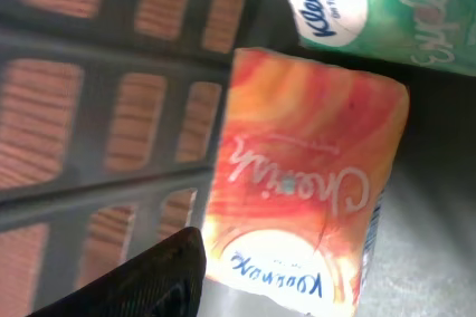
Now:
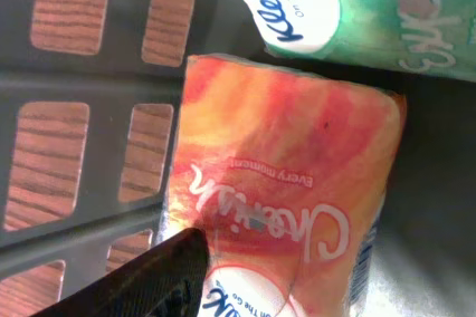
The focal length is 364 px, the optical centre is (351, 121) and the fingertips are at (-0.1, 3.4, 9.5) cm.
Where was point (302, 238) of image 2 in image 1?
[329, 196]
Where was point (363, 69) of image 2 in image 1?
[380, 62]
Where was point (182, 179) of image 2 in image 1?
[225, 150]
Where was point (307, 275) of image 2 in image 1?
[335, 225]
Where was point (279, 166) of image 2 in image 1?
[312, 139]
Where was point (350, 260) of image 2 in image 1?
[369, 212]
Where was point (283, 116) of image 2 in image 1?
[316, 98]
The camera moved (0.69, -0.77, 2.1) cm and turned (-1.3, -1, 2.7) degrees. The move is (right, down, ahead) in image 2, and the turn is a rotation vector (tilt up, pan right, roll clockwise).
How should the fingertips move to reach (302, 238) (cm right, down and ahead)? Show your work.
In image 1: (329, 196)
Lens distortion: small
Corrected for the turn = (329, 196) rotated by (1.3, 1, -2.7) degrees = (339, 188)
Shift in y = 188 - 238 = -50 px
Pixels from centre = 188 - 121 = 67 px
Depth = (focal length · move down - pixels from centre · move ahead) / shift = (364 · (-0.77) - 67 · 2.1) / (-50) = (-280.28 - 140.7) / (-50) = -420.98 / (-50) = 8.4 cm
Right of the camera = (x - centre x) · depth / focal length = (302 - 351) · 8.4 / 364 = -1.1 cm
Down from the camera = (y - centre y) · depth / focal length = (238 - 121) · 8.4 / 364 = 2.7 cm
Offset = (right, down, depth) - fingertips = (-1.1, 2.7, 8.4) - (-0.1, 3.4, 9.5) = (-1.0, -0.7, -1.1) cm
Between the fingers? maybe
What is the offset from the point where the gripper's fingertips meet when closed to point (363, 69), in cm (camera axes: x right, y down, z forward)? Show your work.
In image 1: (380, 62)
Lens distortion: small
Corrected for the turn = (380, 62) rotated by (1.3, 1, -2.7) degrees = (384, 52)
Shift in x = 384 - 363 = 21 px
Pixels from centre = 384 - 351 = 33 px
Depth = (focal length · move right - pixels from centre · move ahead) / shift = (364 · 0.69 - 33 · 2.1) / 21 = (251.16 - 69.3) / 21 = 181.86 / 21 = 8.7 cm
Right of the camera = (x - centre x) · depth / focal length = (363 - 351) · 8.7 / 364 = 0.3 cm
Down from the camera = (y - centre y) · depth / focal length = (69 - 121) · 8.7 / 364 = -1.2 cm
Offset = (right, down, depth) - fingertips = (0.3, -1.2, 8.7) - (-0.1, 3.4, 9.5) = (0.4, -4.6, -0.8) cm
Between the fingers? no
